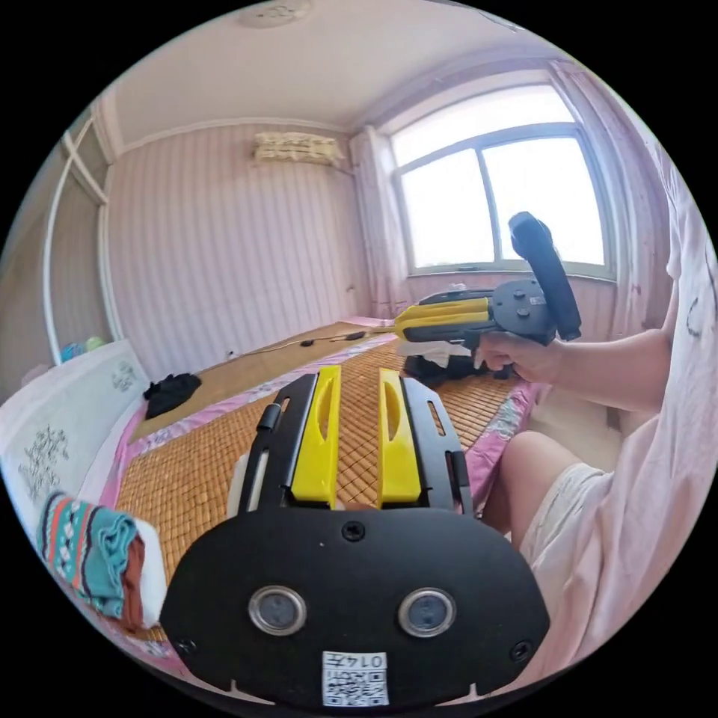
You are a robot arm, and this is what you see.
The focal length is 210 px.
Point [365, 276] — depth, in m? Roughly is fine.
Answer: Around 2.19 m.
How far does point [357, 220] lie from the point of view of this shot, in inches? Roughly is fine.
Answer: The camera is 78 in from point [357, 220].
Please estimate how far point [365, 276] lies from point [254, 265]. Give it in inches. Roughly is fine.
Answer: Estimated: 45 in.
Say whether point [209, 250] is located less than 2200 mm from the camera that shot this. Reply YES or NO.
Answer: YES
